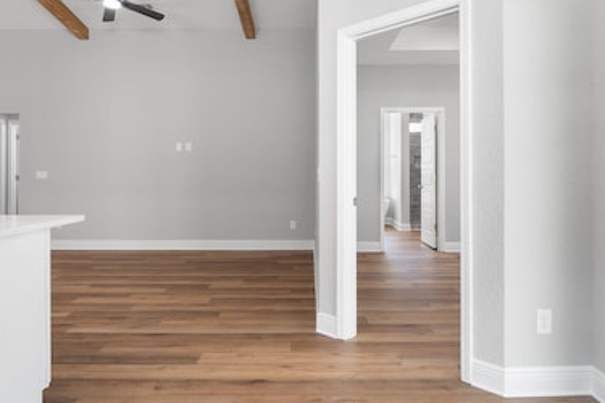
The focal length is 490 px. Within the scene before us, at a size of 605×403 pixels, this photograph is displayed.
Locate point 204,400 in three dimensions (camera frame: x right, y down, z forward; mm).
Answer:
(-463, 942, 2365)

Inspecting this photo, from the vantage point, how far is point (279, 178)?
6875 millimetres

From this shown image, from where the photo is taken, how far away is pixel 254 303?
4080mm

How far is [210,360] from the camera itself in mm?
2857

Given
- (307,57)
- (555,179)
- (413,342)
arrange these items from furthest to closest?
(307,57)
(413,342)
(555,179)

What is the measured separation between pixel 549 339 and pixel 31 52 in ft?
23.7

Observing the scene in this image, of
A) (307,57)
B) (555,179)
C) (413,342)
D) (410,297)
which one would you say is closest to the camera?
(555,179)

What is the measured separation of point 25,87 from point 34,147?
0.84 meters

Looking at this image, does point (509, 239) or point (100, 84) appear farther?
point (100, 84)

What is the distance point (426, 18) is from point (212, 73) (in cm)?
465

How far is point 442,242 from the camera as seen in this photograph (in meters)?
6.68

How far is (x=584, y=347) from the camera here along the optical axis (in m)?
2.36

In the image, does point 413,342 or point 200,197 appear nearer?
point 413,342

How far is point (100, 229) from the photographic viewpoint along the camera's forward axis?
6880mm

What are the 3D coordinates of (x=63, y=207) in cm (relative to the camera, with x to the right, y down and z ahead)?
(-336, 7, 696)

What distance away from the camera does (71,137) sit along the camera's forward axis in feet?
22.5

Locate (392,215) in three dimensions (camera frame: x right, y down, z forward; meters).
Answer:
(1.82, 0.26, 9.67)

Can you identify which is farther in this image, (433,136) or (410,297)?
(433,136)

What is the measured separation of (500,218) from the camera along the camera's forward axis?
2332 millimetres

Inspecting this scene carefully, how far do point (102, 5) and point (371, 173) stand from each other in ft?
14.0

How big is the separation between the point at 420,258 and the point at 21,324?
497cm

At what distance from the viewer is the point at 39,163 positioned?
22.6 ft

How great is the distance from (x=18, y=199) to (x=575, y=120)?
7.04m
